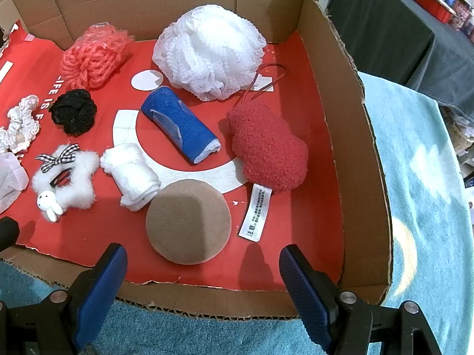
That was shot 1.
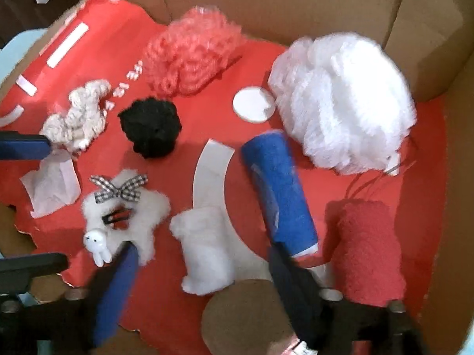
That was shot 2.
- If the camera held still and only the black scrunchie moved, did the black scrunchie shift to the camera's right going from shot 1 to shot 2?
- yes
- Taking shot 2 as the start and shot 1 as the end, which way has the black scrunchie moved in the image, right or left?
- left
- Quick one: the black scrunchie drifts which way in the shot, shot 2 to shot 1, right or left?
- left
